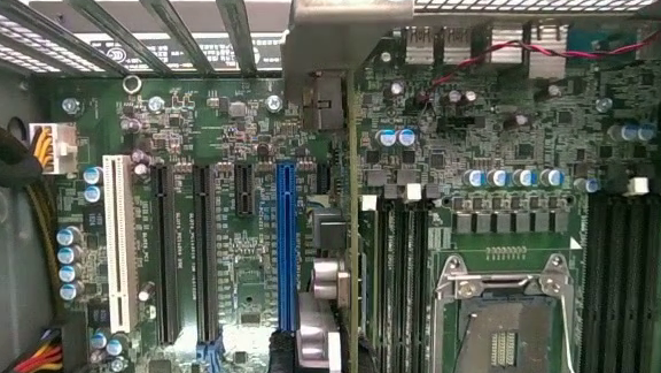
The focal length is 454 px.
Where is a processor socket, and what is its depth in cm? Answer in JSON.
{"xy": [508, 339], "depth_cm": 24.0}
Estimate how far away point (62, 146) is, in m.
0.21
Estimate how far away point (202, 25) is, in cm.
14.5
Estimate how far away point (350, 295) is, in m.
0.13
